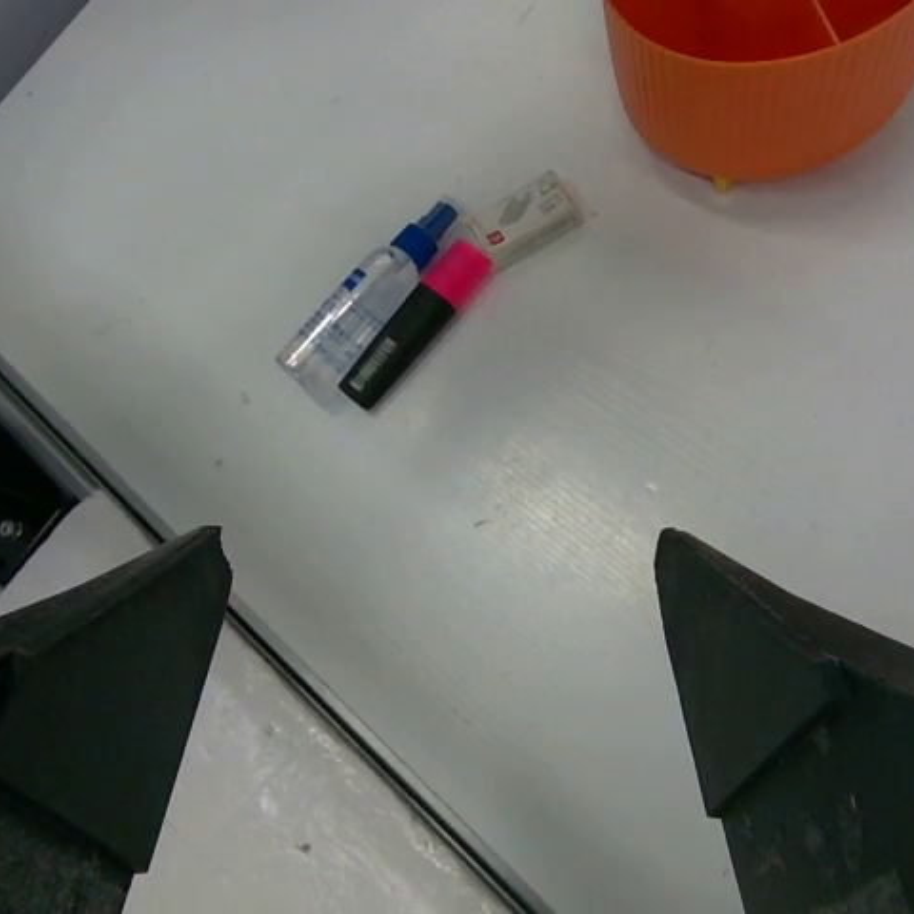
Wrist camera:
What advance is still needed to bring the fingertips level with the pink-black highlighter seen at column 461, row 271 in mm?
About 251mm.
